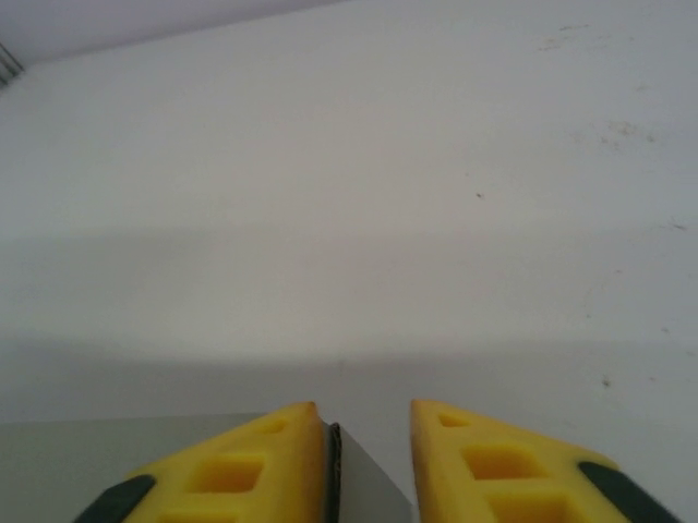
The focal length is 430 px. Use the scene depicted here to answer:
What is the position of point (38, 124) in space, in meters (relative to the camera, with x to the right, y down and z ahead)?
(-0.355, -0.155, 0.479)

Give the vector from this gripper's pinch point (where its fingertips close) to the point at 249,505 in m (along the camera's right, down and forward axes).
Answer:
(-0.015, -0.002, -0.036)

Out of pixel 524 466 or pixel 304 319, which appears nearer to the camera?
pixel 524 466

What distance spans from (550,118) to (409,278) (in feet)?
0.508

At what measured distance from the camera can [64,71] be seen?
56.2 cm

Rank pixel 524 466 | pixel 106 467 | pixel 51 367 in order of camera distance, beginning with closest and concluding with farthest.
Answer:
pixel 524 466 < pixel 106 467 < pixel 51 367

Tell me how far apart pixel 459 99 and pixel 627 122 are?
0.113 m

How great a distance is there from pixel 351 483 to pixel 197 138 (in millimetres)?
319

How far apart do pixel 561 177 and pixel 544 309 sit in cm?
9.3

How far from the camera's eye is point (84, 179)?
387 mm

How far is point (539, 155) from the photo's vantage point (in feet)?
0.876

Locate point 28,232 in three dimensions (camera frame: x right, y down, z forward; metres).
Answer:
(-0.273, -0.024, 0.357)

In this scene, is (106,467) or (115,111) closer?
(106,467)

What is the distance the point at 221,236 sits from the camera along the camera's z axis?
295mm

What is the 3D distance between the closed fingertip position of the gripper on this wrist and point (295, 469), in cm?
2.3

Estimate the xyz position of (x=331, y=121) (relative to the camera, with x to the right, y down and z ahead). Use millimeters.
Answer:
(-16, -114, 347)

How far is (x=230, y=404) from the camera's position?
0.708 ft

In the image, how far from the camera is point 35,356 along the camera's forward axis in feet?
0.879

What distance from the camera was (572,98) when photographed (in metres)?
0.291

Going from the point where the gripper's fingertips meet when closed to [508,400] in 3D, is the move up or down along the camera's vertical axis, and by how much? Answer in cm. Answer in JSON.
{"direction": "down", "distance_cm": 2.5}

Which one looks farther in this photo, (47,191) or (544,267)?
(47,191)

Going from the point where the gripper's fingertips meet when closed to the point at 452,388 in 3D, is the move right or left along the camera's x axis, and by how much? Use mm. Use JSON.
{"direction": "right", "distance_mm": 45}

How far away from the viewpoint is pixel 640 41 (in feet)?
1.011

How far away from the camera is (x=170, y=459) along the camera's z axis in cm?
7.1

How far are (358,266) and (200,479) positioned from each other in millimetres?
187

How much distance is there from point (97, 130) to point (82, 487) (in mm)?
363

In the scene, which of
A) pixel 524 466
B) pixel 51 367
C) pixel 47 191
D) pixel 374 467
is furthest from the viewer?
pixel 47 191
